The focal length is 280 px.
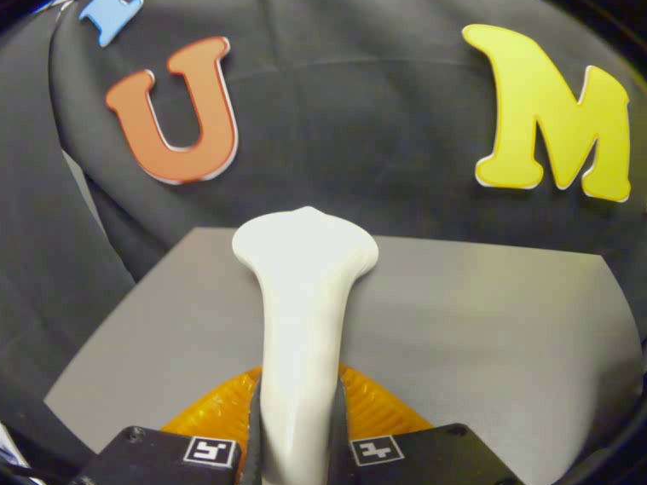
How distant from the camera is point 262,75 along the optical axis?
31.3cm

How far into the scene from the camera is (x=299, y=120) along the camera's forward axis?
1.164 feet

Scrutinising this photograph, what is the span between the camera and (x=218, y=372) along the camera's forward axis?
0.128 meters

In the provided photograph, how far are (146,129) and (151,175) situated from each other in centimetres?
11.0

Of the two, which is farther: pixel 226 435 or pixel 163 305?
pixel 163 305

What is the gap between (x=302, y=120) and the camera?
0.354 meters

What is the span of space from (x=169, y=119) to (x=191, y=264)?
0.338 m

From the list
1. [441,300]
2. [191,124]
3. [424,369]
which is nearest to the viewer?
[424,369]

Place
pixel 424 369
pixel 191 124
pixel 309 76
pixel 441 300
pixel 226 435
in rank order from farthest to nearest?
pixel 191 124, pixel 309 76, pixel 441 300, pixel 424 369, pixel 226 435

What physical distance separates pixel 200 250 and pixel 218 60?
333 mm

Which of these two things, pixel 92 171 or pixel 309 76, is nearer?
pixel 309 76

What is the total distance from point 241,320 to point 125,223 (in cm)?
54.8

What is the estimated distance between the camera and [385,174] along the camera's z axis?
1.266 ft

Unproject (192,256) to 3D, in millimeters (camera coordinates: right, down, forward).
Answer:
(-116, 13, 224)

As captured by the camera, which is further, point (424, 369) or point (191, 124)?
point (191, 124)

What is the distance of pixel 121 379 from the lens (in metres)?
0.114

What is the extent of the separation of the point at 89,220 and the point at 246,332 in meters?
0.602

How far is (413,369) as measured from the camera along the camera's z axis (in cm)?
12.7

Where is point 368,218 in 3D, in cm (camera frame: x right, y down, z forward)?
(7.2, -4.4, 43.5)

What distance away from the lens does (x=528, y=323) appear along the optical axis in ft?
0.442

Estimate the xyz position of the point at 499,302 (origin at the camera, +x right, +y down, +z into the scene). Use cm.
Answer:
(12.1, 4.3, 15.4)

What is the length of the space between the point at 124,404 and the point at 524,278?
291 millimetres

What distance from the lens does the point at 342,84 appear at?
0.312m
